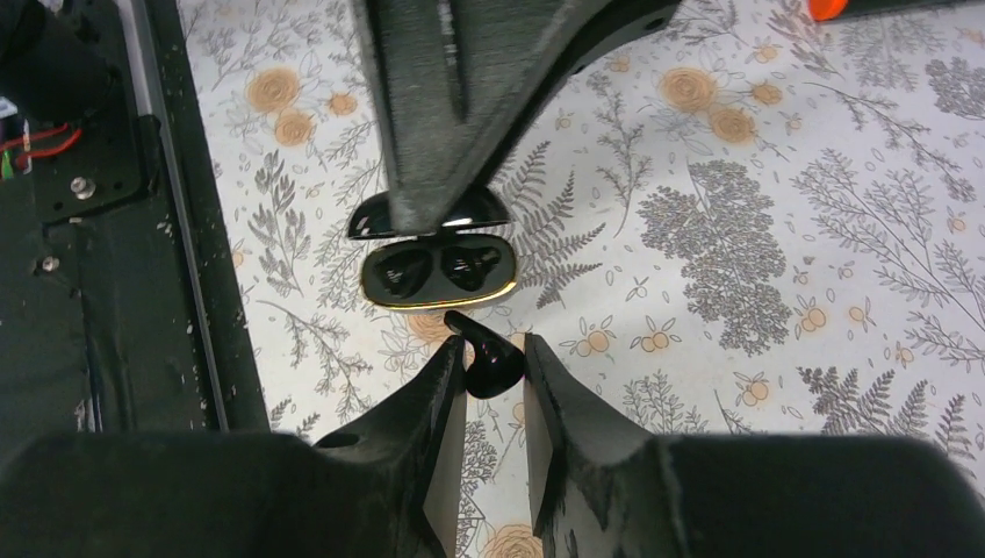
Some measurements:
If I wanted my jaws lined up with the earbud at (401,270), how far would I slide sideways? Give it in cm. Left: 3.1 cm
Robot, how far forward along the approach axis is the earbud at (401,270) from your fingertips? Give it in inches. Approximately 1.1 in
